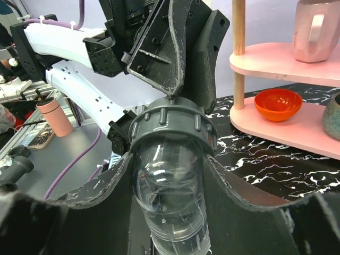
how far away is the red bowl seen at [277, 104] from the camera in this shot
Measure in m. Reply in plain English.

From where the picture was taken, the red bowl seen at [277, 104] is about 0.554 m away.

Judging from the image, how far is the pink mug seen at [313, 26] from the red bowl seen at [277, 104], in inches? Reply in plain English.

The pink mug seen at [313, 26] and the red bowl seen at [277, 104] sit about 9.4 in from each other.

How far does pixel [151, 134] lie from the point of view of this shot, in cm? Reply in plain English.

The estimated depth of pixel [151, 134] from the camera is 13.5 cm.

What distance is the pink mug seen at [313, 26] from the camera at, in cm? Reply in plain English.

The estimated depth of the pink mug seen at [313, 26] from the camera is 34.5 cm.

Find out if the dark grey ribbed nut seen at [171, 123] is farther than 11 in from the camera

no

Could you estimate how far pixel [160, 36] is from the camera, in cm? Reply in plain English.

Looking through the camera, pixel [160, 36] is about 19.9 cm away.

